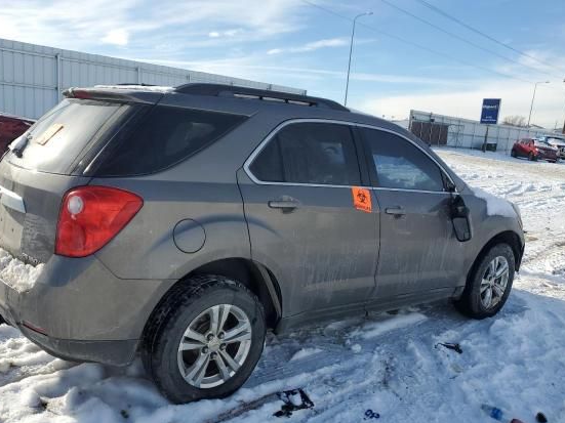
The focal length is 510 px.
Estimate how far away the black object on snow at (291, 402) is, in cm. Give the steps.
Endpoints: (273, 415), (313, 401)
Physical size ≈ 25.8 cm
Size in pixels = √((313 − 273)² + (415 − 401)²) = 42 px
Depth = focal length × physical size ÷ size in pixels = 510 × 25.8 ÷ 42 = 313.3 cm
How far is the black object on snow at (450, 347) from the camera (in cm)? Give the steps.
Endpoints: (435, 344), (462, 351)
Physical size ≈ 22.2 cm
Size in pixels = √((462 − 435)² + (351 − 344)²) = 28 px
Depth = focal length × physical size ÷ size in pixels = 510 × 22.2 ÷ 28 = 404.4 cm
